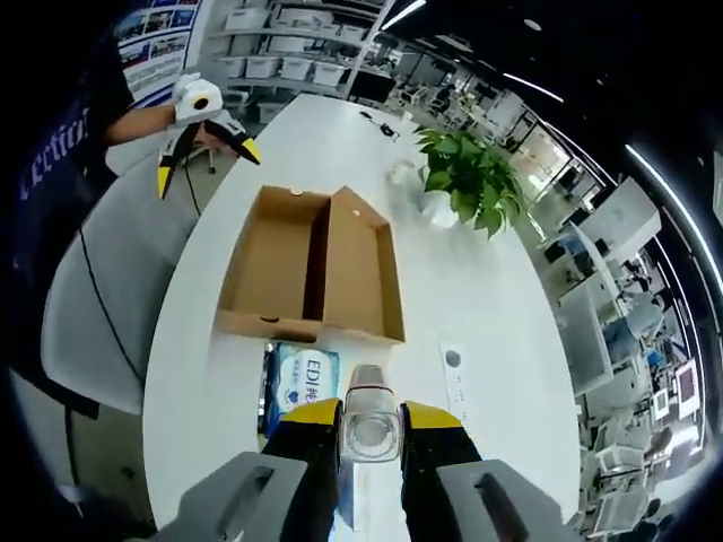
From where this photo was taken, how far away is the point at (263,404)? 31.2 centimeters
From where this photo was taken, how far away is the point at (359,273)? 45.8 centimeters
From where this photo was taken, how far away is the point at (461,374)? 47.2 centimeters
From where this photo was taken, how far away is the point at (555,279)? 298.3 centimeters
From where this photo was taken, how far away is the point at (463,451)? 6.4 centimeters
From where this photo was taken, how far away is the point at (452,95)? 405.2 centimeters
